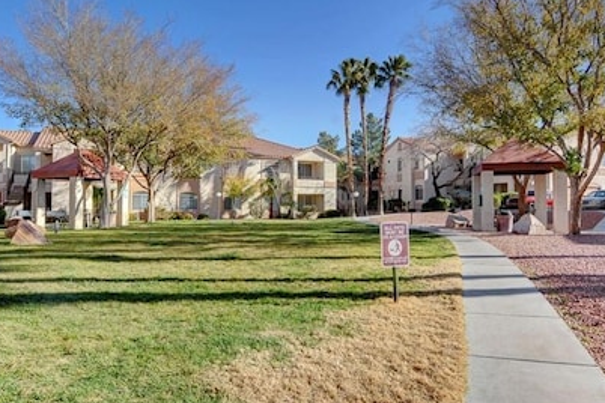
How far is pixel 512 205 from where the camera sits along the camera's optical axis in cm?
3216

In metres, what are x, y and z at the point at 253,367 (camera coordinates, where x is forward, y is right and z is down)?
(4.30, -0.46, 1.57)

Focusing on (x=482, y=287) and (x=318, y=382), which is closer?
(x=318, y=382)

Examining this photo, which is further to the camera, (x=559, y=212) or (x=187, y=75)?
(x=187, y=75)

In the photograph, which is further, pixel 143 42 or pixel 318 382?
pixel 143 42

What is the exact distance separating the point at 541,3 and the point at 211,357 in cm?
1515

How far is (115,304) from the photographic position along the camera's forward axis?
677cm

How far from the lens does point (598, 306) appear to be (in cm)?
647

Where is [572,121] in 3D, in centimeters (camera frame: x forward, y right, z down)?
(1488, 909, -271)

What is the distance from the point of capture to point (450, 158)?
43.3 metres

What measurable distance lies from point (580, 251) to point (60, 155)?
38.3 meters

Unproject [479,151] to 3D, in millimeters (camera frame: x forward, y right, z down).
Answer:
(30574, 12141, -3457)

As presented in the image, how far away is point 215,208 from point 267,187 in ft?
15.8

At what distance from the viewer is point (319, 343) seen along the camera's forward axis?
16.3 feet

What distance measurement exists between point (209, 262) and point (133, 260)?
199cm

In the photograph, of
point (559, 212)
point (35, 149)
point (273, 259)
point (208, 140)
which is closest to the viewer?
point (273, 259)

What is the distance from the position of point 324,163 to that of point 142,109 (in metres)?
22.4

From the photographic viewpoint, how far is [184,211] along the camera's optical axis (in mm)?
38773

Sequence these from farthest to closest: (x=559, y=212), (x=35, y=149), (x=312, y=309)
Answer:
(x=35, y=149)
(x=559, y=212)
(x=312, y=309)

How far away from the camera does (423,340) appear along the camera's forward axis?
504 centimetres

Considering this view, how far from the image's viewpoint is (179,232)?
20281 mm

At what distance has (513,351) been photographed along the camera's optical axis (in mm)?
4774

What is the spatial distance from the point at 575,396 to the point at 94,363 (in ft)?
14.4
